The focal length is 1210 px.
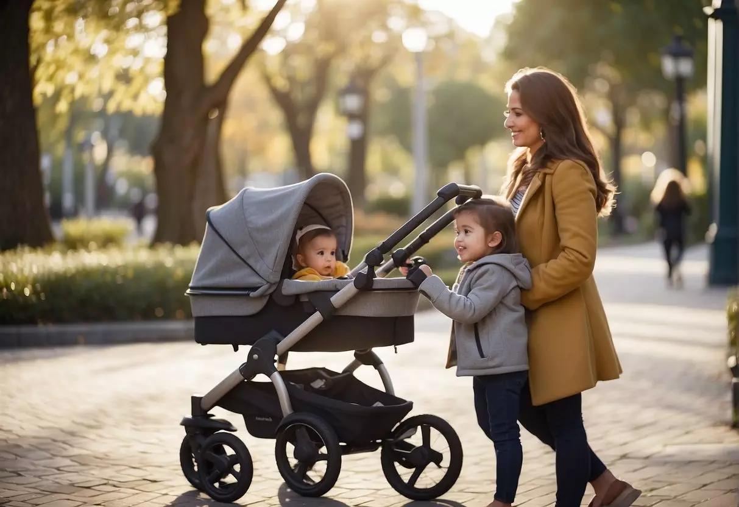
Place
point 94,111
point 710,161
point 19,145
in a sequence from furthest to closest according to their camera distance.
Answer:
1. point 94,111
2. point 710,161
3. point 19,145

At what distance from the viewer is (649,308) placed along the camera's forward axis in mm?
15477

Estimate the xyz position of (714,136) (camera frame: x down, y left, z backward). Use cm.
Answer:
(-173, -510, -1780)

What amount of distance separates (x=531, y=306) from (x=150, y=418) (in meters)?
3.82

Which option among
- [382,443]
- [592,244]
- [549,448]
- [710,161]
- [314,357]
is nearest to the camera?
[592,244]

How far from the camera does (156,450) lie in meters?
6.94

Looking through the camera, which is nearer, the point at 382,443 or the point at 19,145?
the point at 382,443

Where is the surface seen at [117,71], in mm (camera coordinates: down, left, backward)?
(-3197, 4423, -21188)

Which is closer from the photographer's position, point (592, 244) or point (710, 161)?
point (592, 244)

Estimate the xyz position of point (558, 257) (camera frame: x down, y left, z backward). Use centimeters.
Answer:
(2, -76, -485)

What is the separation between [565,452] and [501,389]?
1.23 ft

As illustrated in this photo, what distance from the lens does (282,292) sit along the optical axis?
5496 millimetres

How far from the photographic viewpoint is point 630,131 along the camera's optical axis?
210 ft

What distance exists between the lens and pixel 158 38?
20.7 meters

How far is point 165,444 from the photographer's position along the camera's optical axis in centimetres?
710

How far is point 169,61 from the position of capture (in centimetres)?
1759

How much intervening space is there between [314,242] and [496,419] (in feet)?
4.46

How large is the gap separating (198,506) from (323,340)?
97cm

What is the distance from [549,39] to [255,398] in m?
31.8

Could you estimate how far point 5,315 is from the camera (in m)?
12.5

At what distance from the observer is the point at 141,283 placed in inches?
525

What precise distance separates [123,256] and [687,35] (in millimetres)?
18755
